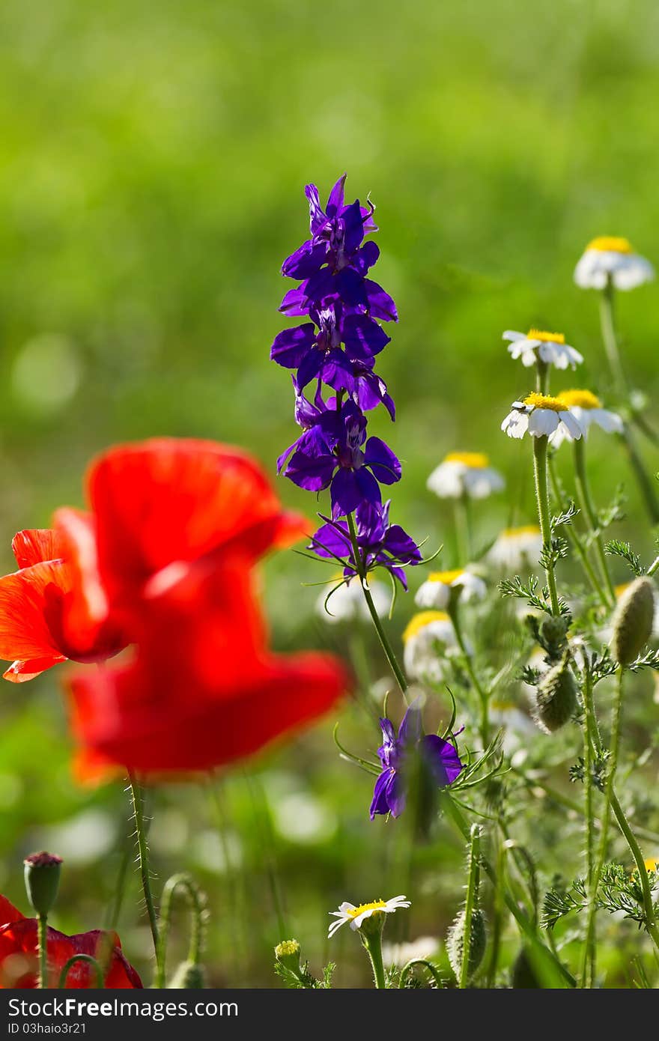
### The red poppy flower seen at (200,683) and the point at (359,307): which of them is farther from the lens?
point at (359,307)

### Estimate depth: the point at (198,645). (Unit: cm) Number only.
45.0

### Estimate the camera's range to the point at (167,503). (Unit: cm) Number only.
47.2

### How far does the camera sit from the point at (135,547) in cm? Number only.
47.3

